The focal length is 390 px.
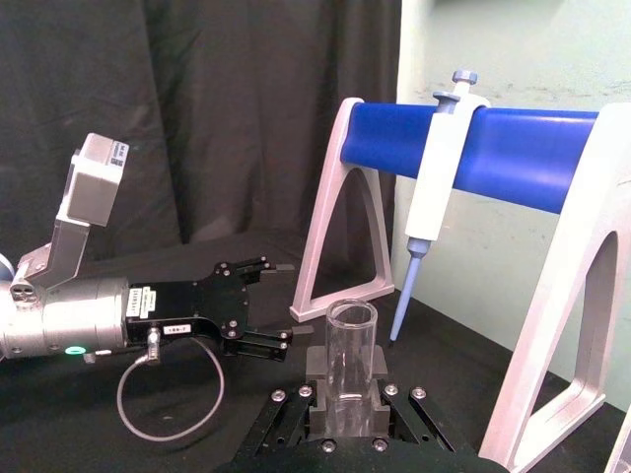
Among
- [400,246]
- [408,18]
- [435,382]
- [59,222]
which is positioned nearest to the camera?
[59,222]

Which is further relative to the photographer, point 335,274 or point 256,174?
point 256,174

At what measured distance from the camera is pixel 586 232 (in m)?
0.241

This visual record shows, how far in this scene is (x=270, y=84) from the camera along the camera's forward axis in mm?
747

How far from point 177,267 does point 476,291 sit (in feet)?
2.003

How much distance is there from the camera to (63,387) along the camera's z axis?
0.391 metres

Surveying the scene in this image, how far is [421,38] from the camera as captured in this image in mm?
804

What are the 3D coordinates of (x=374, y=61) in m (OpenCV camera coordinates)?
(0.123, -0.364, 0.801)

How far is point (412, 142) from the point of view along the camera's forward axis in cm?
37.4

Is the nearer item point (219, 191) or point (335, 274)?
point (335, 274)

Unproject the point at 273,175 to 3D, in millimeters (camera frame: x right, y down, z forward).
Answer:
(-87, -129, 820)

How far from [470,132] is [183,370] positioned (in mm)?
370

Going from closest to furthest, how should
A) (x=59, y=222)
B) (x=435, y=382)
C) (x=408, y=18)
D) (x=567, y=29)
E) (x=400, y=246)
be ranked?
1. (x=59, y=222)
2. (x=435, y=382)
3. (x=567, y=29)
4. (x=408, y=18)
5. (x=400, y=246)

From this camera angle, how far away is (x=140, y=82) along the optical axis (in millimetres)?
622

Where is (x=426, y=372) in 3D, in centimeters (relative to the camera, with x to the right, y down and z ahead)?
(12.2, 14.9, 42.5)

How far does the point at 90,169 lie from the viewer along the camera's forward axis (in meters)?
0.214

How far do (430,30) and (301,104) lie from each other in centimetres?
30.3

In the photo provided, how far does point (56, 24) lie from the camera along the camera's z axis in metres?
0.543

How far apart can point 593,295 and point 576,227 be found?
10.6 cm

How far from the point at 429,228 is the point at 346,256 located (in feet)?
2.149

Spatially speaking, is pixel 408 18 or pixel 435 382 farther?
pixel 408 18

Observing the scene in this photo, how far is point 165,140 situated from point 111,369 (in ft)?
1.342

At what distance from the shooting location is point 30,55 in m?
0.541
